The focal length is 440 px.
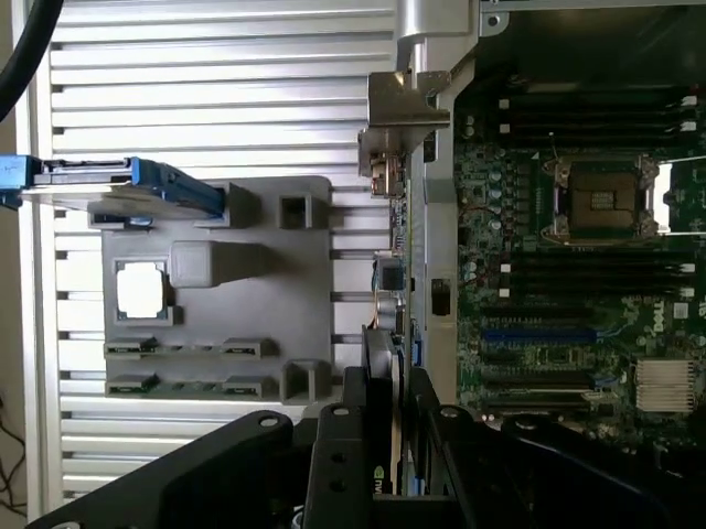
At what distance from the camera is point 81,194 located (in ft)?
0.870

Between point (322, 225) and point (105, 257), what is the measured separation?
21.1 centimetres

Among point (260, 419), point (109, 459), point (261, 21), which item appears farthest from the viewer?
point (109, 459)

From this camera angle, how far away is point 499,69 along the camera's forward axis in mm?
323

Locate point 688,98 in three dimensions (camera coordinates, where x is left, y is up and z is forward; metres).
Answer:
(-0.270, 0.137, 0.344)

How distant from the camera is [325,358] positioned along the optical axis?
0.405m

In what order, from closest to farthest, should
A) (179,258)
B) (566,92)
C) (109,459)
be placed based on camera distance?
1. (179,258)
2. (566,92)
3. (109,459)

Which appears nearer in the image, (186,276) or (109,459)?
(186,276)

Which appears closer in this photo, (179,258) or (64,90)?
(179,258)

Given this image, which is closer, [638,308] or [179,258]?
[179,258]

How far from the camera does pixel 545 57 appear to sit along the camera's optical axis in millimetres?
302

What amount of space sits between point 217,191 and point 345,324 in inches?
6.48

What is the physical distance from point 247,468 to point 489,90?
357 mm

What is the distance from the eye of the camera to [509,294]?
371mm

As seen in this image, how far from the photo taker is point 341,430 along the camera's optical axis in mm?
103

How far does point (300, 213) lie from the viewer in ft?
1.290

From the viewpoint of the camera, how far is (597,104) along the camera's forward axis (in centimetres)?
36.3

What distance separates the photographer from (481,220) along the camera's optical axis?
0.374 m

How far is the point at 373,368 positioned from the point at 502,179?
280 millimetres

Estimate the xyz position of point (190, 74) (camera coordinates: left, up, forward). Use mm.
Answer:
(153, 184, 406)

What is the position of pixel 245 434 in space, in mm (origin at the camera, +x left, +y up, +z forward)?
(24, -38, 98)

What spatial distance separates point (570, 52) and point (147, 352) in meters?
0.412

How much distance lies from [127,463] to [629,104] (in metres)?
0.567
